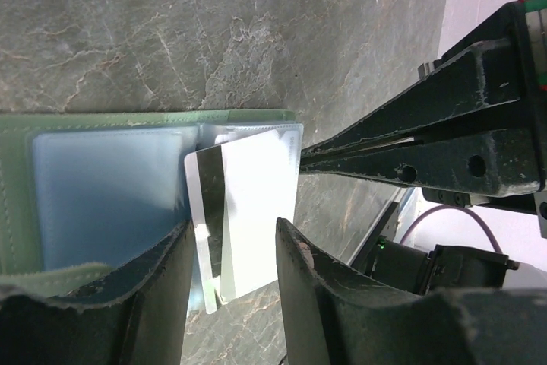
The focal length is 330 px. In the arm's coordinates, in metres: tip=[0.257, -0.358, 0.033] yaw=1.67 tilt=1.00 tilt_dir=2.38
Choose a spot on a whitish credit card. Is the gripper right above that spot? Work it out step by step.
Whitish credit card: pixel (255, 206)
Going straight down, the gripper lands at: (213, 217)
Gap right in the image ≈ 0.027 m
Gap up in the image ≈ -0.001 m
Image right, in the arm's axes = (cos(yaw), sin(yaw)) = (cos(1.67), sin(1.67)) = (-0.099, 0.995)
Image up, in the arm's axes = (-sin(yaw), cos(yaw)) = (-0.995, -0.099)
Move = gap right × image right + gap up × image up = 0.027 × (-0.099, 0.995) + (-0.001) × (-0.995, -0.099) = (-0.002, 0.027) m
New position = tip + move = (0.257, -0.358) + (-0.002, 0.027) = (0.255, -0.331) m
Length of the move = √((-0.002)² + 0.027²) = 0.027 m
Lined up (within 0.02 m)? 0.027 ≥ 0.02, so no
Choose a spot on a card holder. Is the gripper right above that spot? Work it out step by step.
Card holder: pixel (8, 157)
Going straight down, the gripper lands at: (213, 217)
Gap right in the image ≈ -0.075 m
Gap up in the image ≈ 0.041 m
Image right, in the arm's axes = (cos(yaw), sin(yaw)) = (cos(1.67), sin(1.67)) = (-0.099, 0.995)
Image up, in the arm's axes = (-sin(yaw), cos(yaw)) = (-0.995, -0.099)
Move = gap right × image right + gap up × image up = -0.075 × (-0.099, 0.995) + 0.041 × (-0.995, -0.099) = (-0.033, -0.079) m
New position = tip + move = (0.257, -0.358) + (-0.033, -0.079) = (0.224, -0.437) m
Length of the move = √((-0.033)² + (-0.079)²) = 0.086 m
Lined up (within 0.02 m)? 0.086 ≥ 0.02, so no
